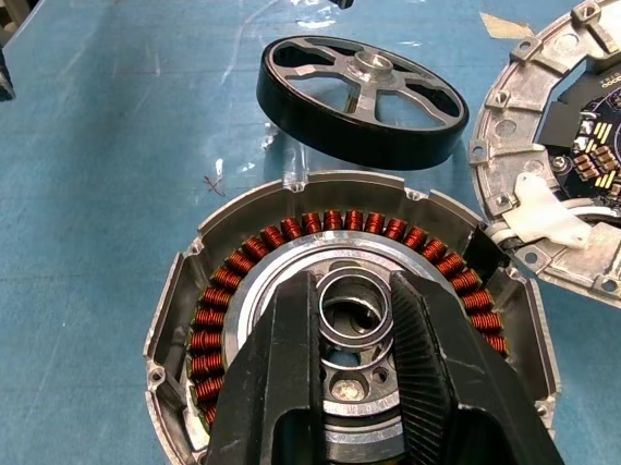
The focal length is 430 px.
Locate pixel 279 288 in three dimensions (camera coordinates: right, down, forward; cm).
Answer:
(-0.6, 1.2, 9.0)

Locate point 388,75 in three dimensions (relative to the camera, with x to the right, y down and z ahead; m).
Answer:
(0.030, -0.060, 0.169)

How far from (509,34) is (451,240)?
0.635 ft

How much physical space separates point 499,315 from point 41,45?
263 mm

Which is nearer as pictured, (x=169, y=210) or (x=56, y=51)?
(x=169, y=210)

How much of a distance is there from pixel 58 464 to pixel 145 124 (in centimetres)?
14.2

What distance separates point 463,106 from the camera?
16.6 centimetres

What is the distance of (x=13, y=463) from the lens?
118 mm

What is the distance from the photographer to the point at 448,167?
183mm

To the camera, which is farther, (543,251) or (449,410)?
(543,251)

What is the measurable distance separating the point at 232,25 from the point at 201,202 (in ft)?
0.437

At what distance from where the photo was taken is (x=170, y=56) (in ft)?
0.767

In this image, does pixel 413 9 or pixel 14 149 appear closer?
pixel 14 149

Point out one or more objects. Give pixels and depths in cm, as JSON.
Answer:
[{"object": "spoked rotor", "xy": [364, 86], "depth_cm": 16.2}]

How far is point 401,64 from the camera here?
18.2 centimetres

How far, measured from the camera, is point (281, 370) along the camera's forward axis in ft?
0.213

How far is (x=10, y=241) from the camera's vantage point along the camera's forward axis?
0.529ft

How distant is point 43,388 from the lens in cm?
13.1
